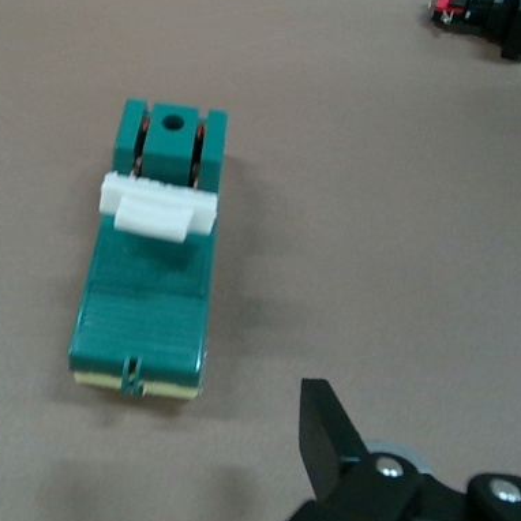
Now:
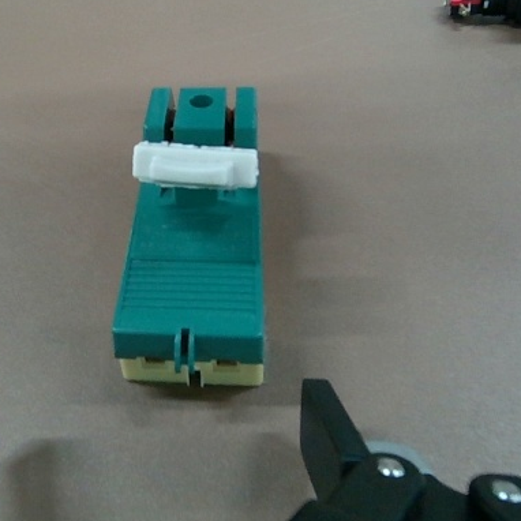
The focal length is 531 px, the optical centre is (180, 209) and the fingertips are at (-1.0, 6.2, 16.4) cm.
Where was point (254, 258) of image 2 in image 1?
[202, 292]
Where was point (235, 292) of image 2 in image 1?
[181, 326]
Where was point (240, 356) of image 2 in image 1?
[179, 381]
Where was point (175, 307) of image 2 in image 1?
[126, 335]
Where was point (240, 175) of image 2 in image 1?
[198, 223]
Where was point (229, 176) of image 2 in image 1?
[188, 229]
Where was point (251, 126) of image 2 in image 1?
[217, 159]
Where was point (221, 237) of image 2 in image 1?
[175, 268]
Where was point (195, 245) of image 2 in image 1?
[150, 273]
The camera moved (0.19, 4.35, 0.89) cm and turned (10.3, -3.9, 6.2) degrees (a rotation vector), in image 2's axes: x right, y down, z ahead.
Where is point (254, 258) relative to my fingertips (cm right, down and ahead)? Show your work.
Same point in image 1: (202, 292)
Lens distortion: small
With the camera's turn undone = (202, 292) rotated by (-10.3, 3.9, -6.2) degrees = (255, 389)
Parallax in y = 389 - 258 = 131 px
Pixels from centre = 389 - 209 = 180 px
Depth = (focal length * move down - pixels from centre * move ahead) / parallax = (531 * 4.35 - 180 * 0.89) / 131 = (2309.85 - 160.2) / 131 = 2149.65 / 131 = 16.4 cm
Right of the camera = (x - centre x) * depth / focal length = (254 - 180) * 16.4 / 531 = 2.3 cm
Down from the camera = (y - centre y) * depth / focal length = (258 - 209) * 16.4 / 531 = 1.5 cm
From the fingertips = (right, down, depth) - fingertips = (2.3, 1.5, 16.4) - (-1.0, 6.2, 16.4) = (3.3, -4.7, 0.0) cm
Is that point where the fingertips would close? no
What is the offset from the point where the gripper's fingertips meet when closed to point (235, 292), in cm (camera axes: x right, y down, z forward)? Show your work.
Same point in image 1: (181, 326)
Lens distortion: small
With the camera's turn undone = (181, 326) rotated by (-10.3, 3.9, -6.2) degrees = (237, 429)
Parallax in y = 429 - 292 = 137 px
Pixels from centre = 429 - 209 = 220 px
Depth = (focal length * move down - pixels from centre * move ahead) / parallax = (531 * 4.35 - 220 * 0.89) / 137 = (2309.85 - 195.8) / 137 = 2114.05 / 137 = 15.4 cm
Right of the camera = (x - centre x) * depth / focal length = (235 - 180) * 15.4 / 531 = 1.6 cm
Down from the camera = (y - centre y) * depth / focal length = (292 - 209) * 15.4 / 531 = 2.4 cm
From the fingertips = (right, down, depth) - fingertips = (1.6, 2.4, 15.4) - (-1.0, 6.2, 16.4) = (2.6, -3.8, -1.0) cm
Is that point where the fingertips would close? no
